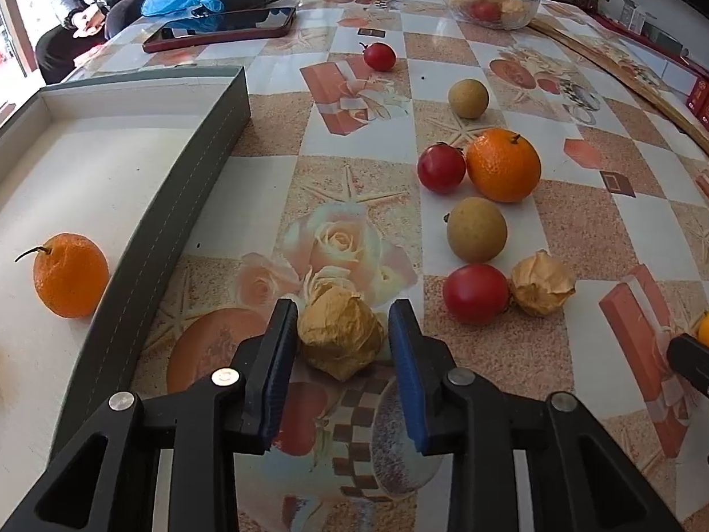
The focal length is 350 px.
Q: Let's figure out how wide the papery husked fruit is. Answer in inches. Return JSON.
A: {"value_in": 1.0}
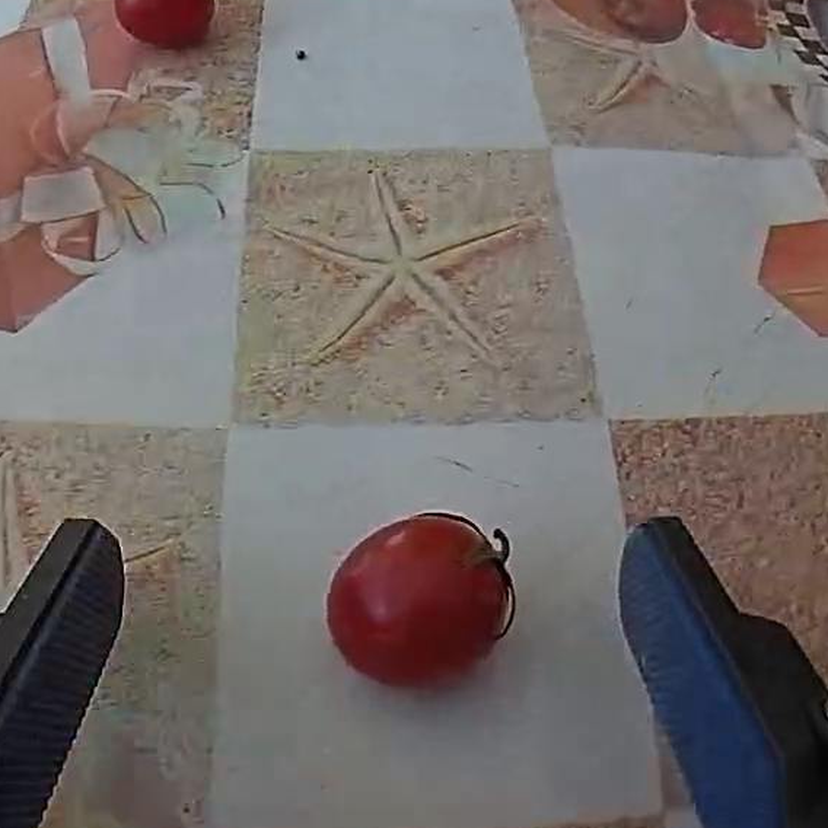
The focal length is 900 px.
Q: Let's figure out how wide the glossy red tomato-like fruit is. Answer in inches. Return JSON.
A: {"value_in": 1.0}
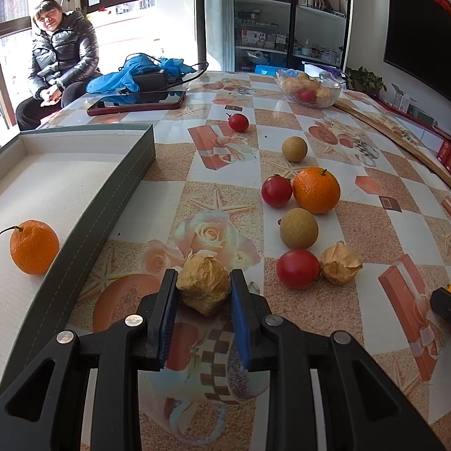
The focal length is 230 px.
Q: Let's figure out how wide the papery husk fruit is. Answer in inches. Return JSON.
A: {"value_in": 1.1}
